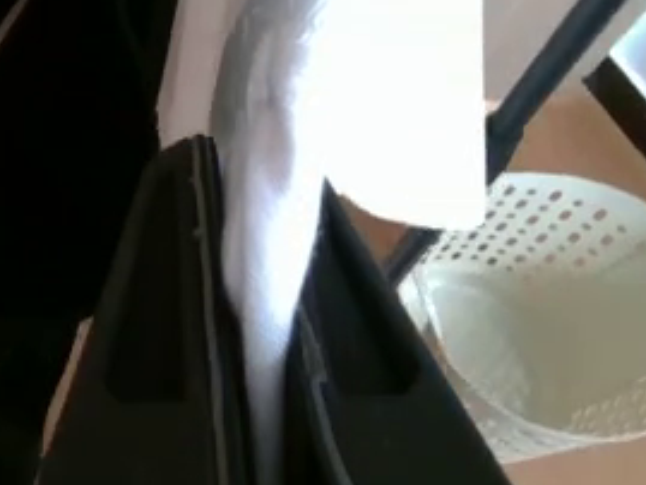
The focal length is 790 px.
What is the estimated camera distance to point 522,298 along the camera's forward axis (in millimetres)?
1313

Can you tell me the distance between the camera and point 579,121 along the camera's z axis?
156.8cm

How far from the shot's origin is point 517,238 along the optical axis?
125.4 cm

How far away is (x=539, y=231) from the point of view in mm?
1238

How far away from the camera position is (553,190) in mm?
1176

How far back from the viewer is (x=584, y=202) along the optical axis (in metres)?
1.176

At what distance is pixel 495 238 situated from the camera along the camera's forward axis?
1.264 m

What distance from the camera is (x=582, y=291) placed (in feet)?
4.115
